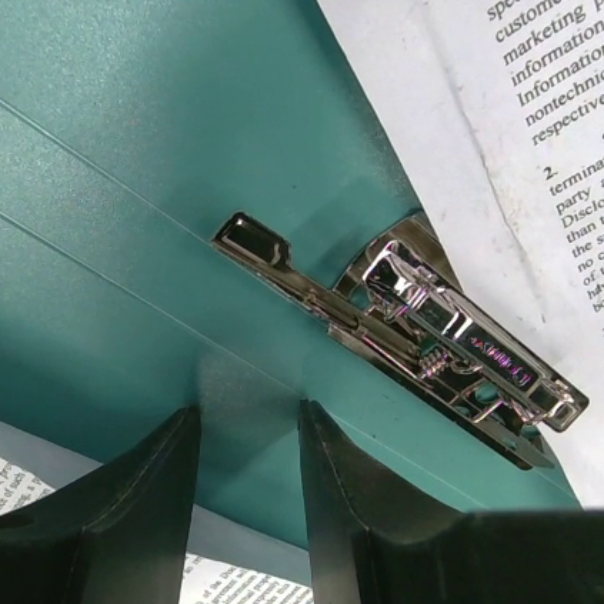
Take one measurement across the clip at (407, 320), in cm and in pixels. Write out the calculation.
Real size ≈ 2.9 cm
Edge pixels: (373, 365), (449, 266)
Apparent size = √((449 - 373)² + (365 - 266)²) = 125 px
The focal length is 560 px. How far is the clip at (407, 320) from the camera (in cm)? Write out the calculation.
Depth = focal length · real size / apparent size = 560 · 2.9 / 125 = 13.0 cm
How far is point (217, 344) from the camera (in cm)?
13.8
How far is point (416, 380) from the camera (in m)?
0.135
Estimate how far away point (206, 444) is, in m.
0.156
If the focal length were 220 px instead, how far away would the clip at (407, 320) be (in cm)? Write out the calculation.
Depth = focal length · real size / apparent size = 220 · 2.9 / 125 = 5.1 cm
